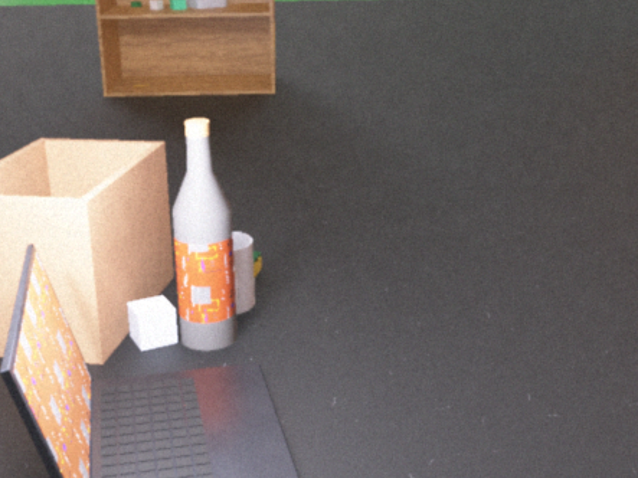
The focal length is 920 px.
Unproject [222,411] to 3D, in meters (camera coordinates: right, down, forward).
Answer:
(-0.110, 0.197, 1.053)

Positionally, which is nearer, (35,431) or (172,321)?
(35,431)

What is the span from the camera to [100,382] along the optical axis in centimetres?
111.8

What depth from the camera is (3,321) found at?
1.191 metres

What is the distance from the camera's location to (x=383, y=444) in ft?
3.306

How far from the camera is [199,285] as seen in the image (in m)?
1.191

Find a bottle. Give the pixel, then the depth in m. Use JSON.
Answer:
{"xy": [203, 249], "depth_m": 1.174}

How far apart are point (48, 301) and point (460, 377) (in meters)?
0.503

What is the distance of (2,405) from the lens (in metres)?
1.092

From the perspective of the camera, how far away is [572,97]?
108.72 inches

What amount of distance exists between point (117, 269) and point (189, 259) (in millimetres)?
111

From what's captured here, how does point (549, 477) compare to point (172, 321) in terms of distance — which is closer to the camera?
point (549, 477)

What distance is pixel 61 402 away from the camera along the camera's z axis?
91.0 cm

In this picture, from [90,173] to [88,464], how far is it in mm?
594

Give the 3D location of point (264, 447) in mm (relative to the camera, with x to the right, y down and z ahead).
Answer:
(-58, 222, 982)

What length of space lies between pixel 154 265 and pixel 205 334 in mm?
204

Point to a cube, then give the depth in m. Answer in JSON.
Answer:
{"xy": [151, 323], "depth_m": 1.218}

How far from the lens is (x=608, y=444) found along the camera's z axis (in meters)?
1.005

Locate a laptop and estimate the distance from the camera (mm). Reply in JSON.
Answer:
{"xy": [146, 435], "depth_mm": 1003}
